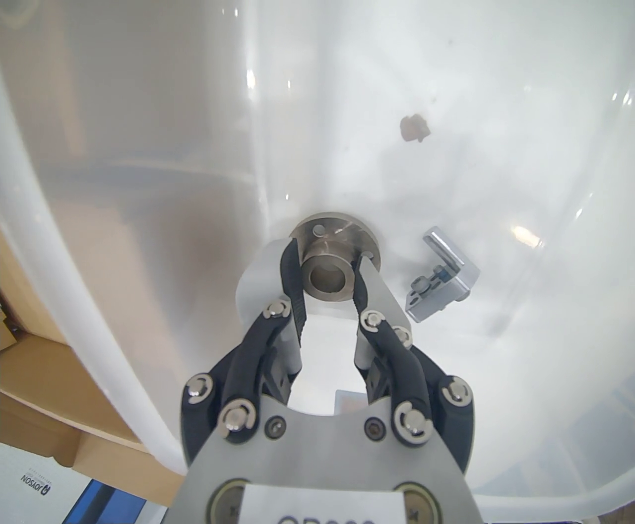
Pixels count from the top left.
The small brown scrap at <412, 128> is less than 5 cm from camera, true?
no
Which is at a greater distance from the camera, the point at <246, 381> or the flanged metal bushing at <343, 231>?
Looks like the flanged metal bushing at <343, 231>.
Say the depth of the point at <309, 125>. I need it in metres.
Estimated at 0.109 m.
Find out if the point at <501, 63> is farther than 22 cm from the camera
no
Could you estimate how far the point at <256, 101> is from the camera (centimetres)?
It's 10.5 cm away.
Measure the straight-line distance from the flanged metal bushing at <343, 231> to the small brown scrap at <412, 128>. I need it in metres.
They're about 0.057 m apart.
